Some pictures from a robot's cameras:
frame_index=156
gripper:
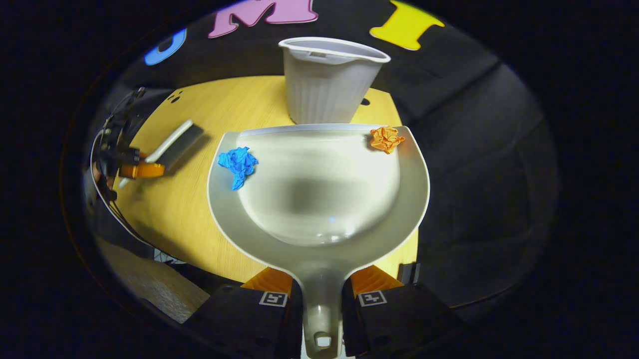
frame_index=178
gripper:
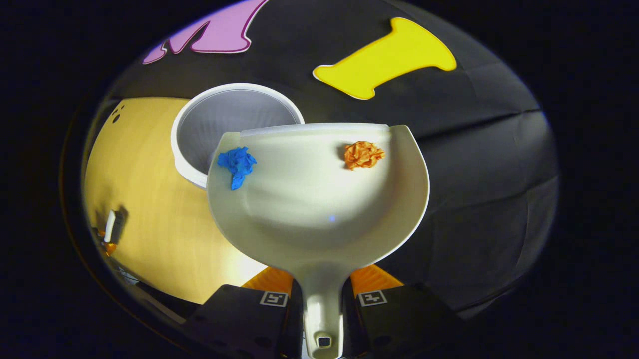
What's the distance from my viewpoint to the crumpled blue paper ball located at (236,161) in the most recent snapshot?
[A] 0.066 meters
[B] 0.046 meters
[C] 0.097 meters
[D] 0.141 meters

[D]

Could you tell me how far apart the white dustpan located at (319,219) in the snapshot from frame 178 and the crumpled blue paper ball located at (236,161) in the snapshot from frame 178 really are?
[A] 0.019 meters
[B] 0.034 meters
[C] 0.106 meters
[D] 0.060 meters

[C]

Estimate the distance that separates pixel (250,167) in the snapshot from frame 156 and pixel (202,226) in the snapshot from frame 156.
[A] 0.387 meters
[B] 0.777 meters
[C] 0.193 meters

[C]

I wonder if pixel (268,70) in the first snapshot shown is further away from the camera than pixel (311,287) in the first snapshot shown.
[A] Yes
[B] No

[A]

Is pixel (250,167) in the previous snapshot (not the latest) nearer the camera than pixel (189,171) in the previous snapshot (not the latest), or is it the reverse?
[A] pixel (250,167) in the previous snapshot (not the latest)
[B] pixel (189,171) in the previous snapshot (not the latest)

[A]

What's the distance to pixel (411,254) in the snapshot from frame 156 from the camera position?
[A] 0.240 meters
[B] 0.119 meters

[A]

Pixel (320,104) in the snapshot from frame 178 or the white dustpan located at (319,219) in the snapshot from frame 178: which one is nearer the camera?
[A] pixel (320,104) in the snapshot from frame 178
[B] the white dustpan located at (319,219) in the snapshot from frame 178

[B]

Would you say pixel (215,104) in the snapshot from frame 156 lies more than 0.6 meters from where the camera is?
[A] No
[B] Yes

[A]

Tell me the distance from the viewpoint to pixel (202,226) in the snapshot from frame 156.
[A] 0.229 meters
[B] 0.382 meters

[A]

